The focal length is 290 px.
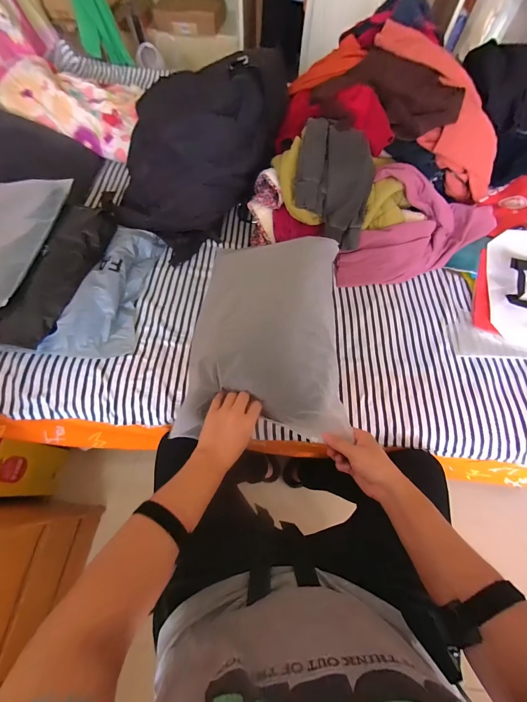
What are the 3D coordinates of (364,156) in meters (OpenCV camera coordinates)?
(0.247, -0.476, 0.696)

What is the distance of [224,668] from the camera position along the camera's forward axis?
0.253 metres

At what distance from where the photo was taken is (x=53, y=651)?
0.237 meters

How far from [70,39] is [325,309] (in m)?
1.724

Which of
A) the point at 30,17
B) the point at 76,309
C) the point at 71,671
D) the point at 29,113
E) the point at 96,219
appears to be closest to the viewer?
the point at 71,671

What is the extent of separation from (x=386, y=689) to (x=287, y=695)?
0.260 feet

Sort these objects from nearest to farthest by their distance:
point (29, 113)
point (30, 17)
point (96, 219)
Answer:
point (96, 219) → point (29, 113) → point (30, 17)

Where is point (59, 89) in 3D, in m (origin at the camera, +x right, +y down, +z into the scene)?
(-0.685, -0.876, 0.955)

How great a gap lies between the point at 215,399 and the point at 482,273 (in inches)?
31.89

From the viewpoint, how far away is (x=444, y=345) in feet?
2.376

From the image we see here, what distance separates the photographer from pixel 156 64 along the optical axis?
51.88 inches

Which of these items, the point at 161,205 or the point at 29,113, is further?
the point at 29,113

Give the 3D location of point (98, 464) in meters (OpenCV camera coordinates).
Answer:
(-0.600, 0.413, 1.039)

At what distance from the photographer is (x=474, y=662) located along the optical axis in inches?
12.18

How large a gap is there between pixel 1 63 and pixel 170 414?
1.361 meters

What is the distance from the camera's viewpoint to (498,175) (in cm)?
95.0

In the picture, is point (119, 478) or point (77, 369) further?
point (119, 478)

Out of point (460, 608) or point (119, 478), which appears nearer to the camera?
point (460, 608)

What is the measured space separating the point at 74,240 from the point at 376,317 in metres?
0.784

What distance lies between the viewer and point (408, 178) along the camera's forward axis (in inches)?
28.04

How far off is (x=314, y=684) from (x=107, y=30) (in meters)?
1.943

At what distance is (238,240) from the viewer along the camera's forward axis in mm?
899

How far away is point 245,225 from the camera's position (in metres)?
0.927
